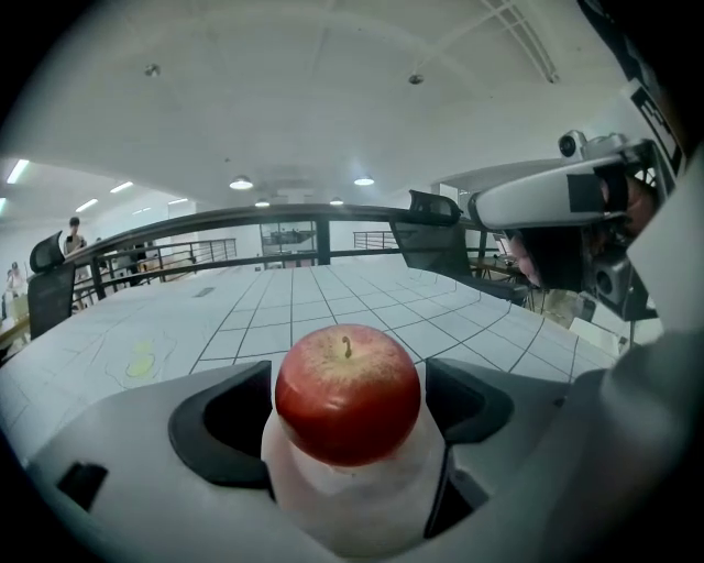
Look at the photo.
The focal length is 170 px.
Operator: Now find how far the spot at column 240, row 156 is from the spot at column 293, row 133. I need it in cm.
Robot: About 149.0 cm apart.
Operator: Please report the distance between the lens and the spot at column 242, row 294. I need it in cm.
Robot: It's about 35.1 cm away.
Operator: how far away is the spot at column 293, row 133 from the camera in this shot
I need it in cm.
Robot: Somewhere near 265.2 cm.
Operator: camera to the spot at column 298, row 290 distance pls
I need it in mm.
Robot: The spot at column 298, row 290 sits about 379 mm away.
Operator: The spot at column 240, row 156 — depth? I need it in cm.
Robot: Its depth is about 295.3 cm.
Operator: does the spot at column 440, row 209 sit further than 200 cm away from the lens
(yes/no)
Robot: No.
